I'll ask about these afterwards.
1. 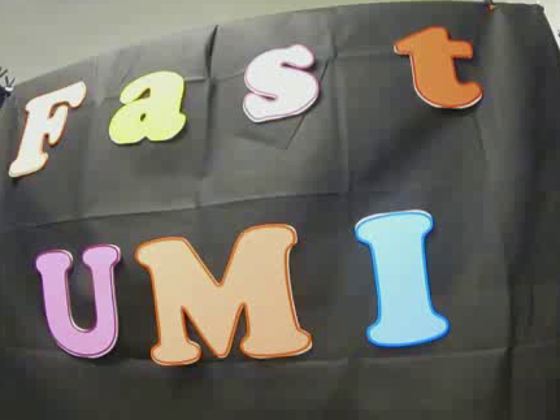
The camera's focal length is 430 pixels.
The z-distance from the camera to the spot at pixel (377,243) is 83.5 cm.
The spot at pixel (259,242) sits 88.4 cm from the camera.
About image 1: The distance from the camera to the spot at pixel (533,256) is 76.0 cm.
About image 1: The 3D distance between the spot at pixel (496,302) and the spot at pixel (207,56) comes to 100.7 cm.
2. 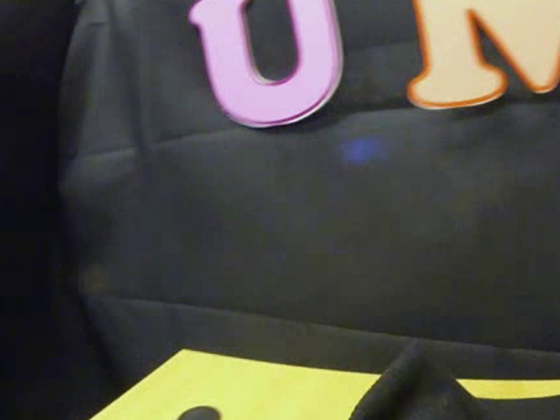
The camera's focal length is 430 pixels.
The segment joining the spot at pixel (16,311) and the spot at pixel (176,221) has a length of 43.9 cm.
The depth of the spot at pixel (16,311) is 76.6 cm.
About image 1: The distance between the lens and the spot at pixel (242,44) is 111.6 cm.
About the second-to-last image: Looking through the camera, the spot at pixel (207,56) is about 112.2 cm away.
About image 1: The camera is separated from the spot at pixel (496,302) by 74.1 cm.
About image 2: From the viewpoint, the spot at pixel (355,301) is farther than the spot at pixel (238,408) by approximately 20.7 cm.
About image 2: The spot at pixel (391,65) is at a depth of 51.1 cm.
